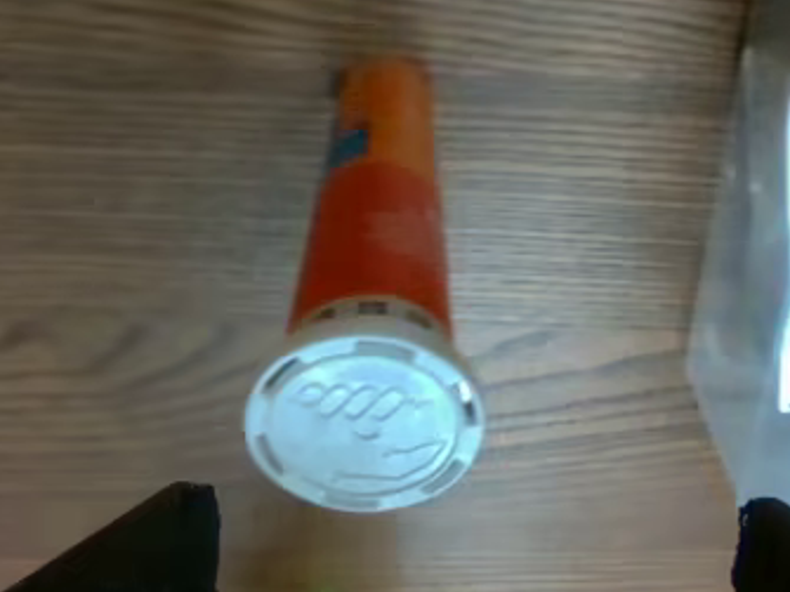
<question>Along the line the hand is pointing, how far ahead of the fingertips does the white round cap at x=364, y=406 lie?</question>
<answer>Roughly 1.5 centimetres ahead of the tips.</answer>
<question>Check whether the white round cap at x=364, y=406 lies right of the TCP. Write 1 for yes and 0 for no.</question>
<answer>0</answer>
